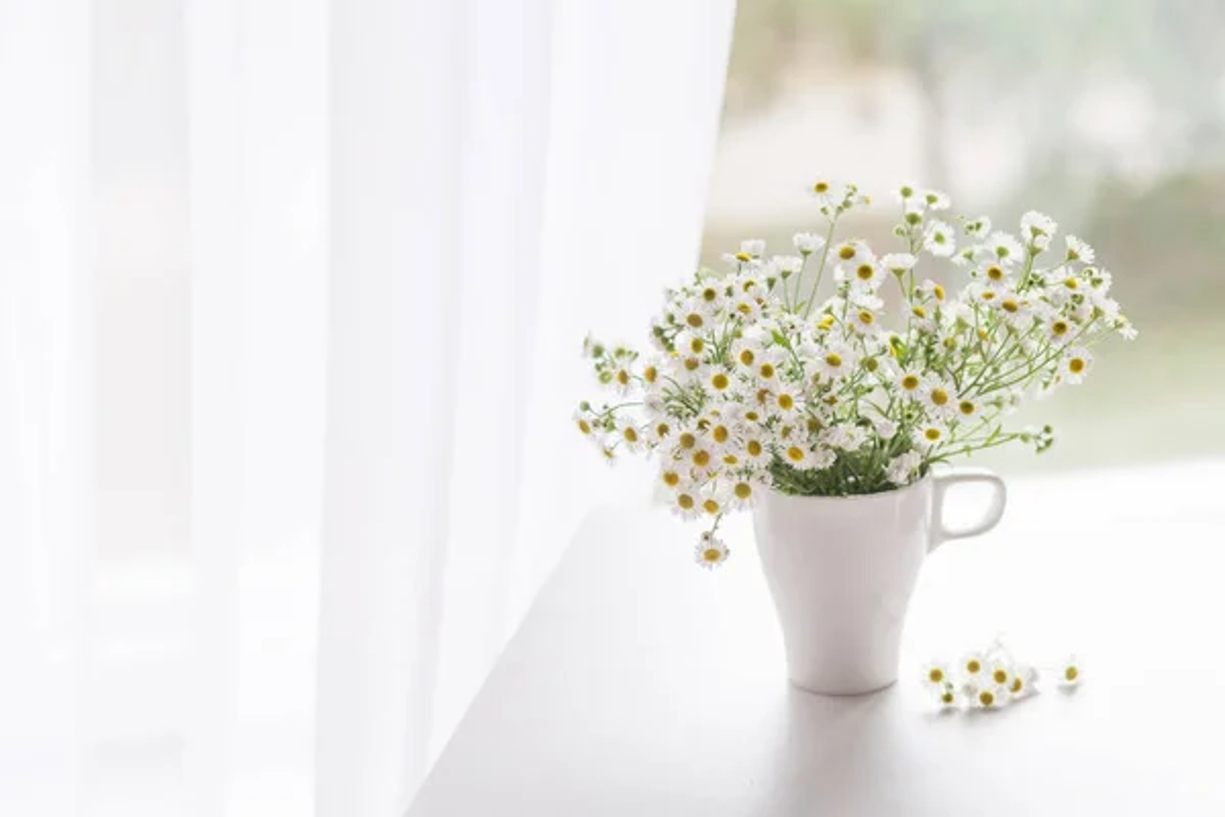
**width of the mug handle?
a: 4cm b: 2cm c: 13cm d: 7cm**
a: 4cm

**How wide is the white ceramic mug, so I know how far to open the claw?
a: 27cm b: 6cm c: 13cm d: 3cm**
c: 13cm

**Estimate the camera's range to the mug handle.
a: 130cm b: 68cm**
a: 130cm

